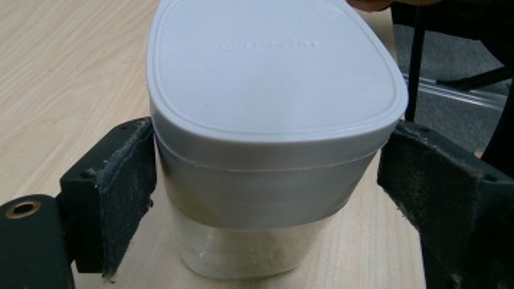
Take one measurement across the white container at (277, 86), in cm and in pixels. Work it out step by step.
Actual span ≈ 6.3 cm
Edge pixels: (157, 141), (404, 94)
Apparent span = √((404 − 157)² + (141 − 94)²) = 251 px
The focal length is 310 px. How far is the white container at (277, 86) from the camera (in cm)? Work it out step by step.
Depth = focal length × actual span / apparent span = 310 × 6.3 / 251 = 7.8 cm
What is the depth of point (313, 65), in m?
0.082
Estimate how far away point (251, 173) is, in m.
0.073
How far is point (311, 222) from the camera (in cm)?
9.2
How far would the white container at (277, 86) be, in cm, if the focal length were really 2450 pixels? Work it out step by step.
Depth = focal length × actual span / apparent span = 2450 × 6.3 / 251 = 61.5 cm
